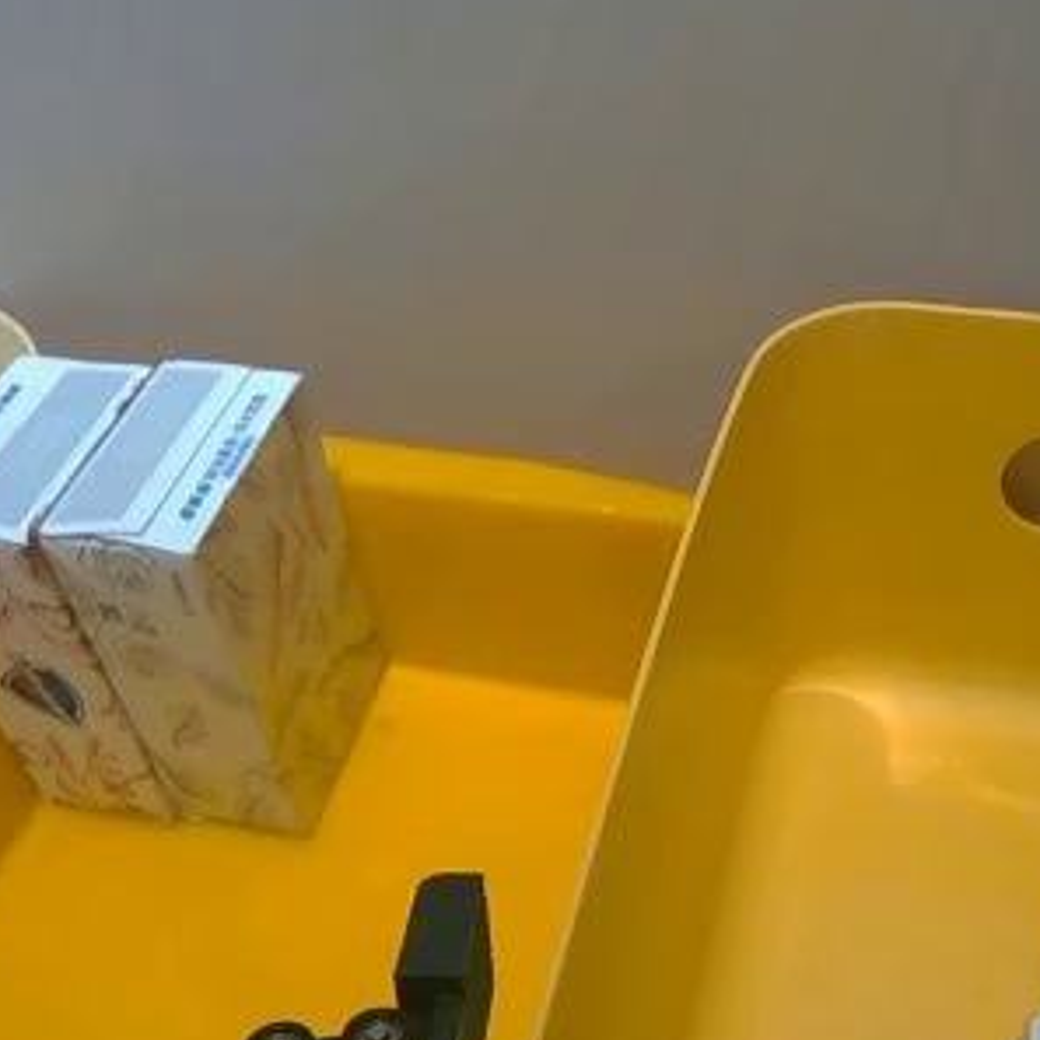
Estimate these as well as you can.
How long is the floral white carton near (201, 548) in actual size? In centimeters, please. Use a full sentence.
From one end to the other, the floral white carton near (201, 548) is roughly 11 cm.

